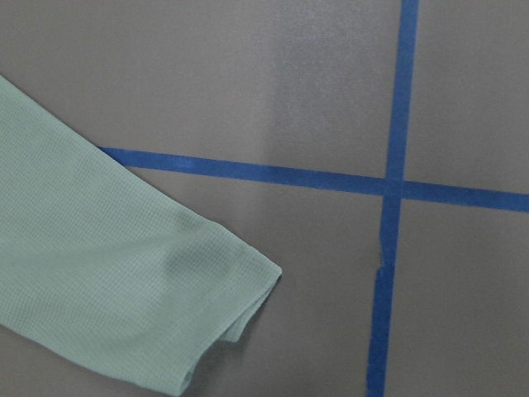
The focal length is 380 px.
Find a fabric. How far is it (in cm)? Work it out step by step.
Location: (124, 281)
Edge pixels: (30, 338), (138, 178)
Size in pixels = √((138 - 30)² + (338 - 178)²) = 193 px
Actual size ≈ 11.0 cm
Depth = focal length × actual size / size in pixels = 380 × 11.0 / 193 = 21.7 cm
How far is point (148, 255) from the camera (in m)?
0.22
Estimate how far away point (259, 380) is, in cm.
20.9
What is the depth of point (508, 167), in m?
0.21
